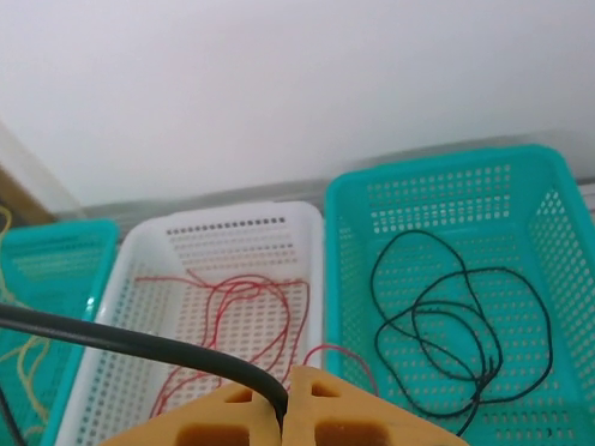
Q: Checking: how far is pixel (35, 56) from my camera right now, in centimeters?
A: 54.9 centimeters
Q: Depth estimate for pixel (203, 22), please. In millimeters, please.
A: 498 millimeters
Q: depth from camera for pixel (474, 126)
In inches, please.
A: 23.2 inches
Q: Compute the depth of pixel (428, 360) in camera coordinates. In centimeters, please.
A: 52.1 centimeters
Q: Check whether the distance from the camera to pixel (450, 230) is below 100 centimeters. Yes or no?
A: yes
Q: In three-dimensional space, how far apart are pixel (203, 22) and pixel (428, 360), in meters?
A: 0.439 meters
